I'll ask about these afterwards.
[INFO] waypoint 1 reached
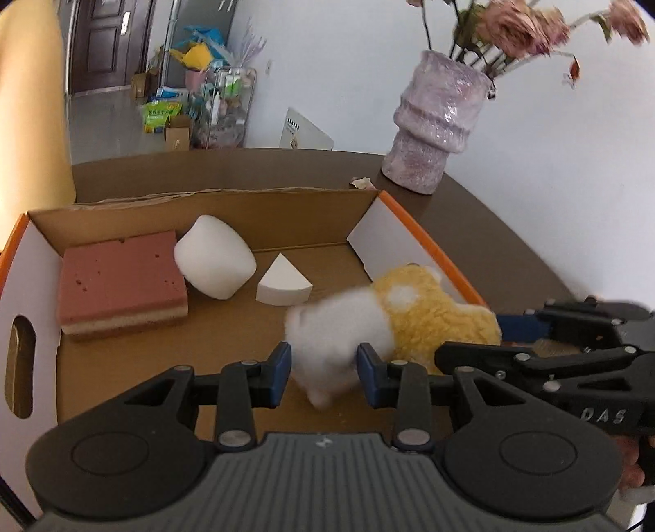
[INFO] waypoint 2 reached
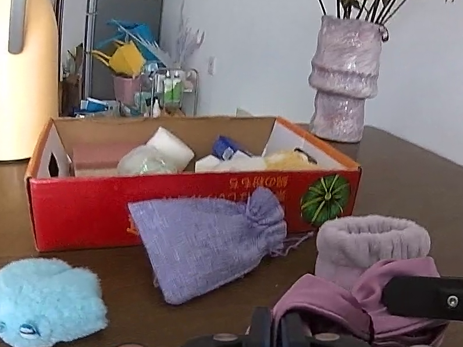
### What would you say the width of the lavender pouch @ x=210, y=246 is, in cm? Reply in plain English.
Best guess: 7.7 cm.

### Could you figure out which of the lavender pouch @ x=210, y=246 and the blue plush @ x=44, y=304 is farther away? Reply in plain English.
The lavender pouch is further away.

